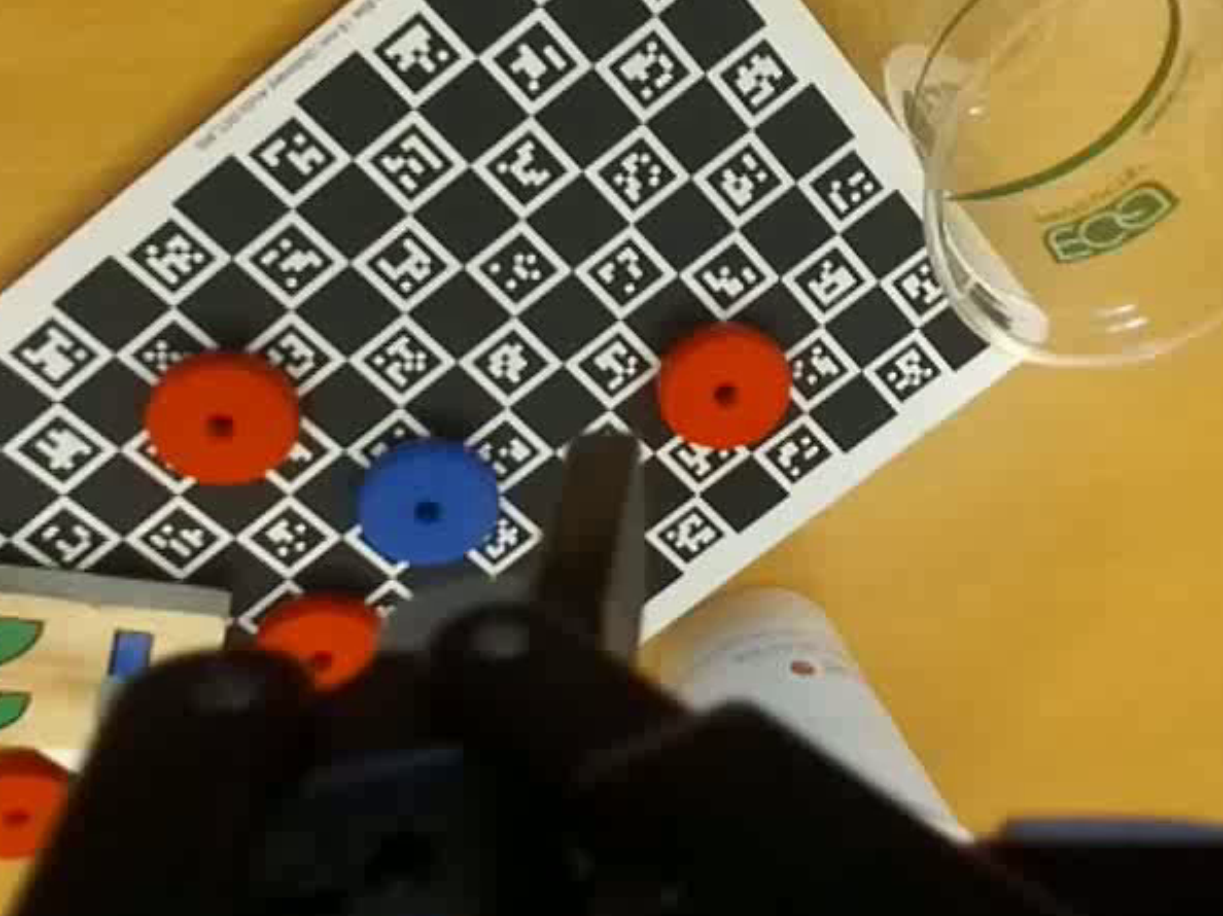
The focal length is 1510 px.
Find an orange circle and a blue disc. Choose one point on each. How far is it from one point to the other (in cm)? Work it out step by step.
Orange circle: pixel (225, 408), depth: about 38.2 cm
Blue disc: pixel (425, 490), depth: about 40.8 cm
Gap in the image plane: about 5.1 cm
Depth gap = 40.8 - 38.2 = 2.6 cm
Straight-line distance = sqrt(gap in the image plane^2 + depth gap^2) = sqrt(5.1^2 + 2.6^2) = 5.7 cm
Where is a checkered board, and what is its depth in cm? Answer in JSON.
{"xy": [563, 161], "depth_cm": 38.3}
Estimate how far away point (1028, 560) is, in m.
0.510
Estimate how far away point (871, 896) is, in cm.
8.2
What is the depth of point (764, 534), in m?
0.447
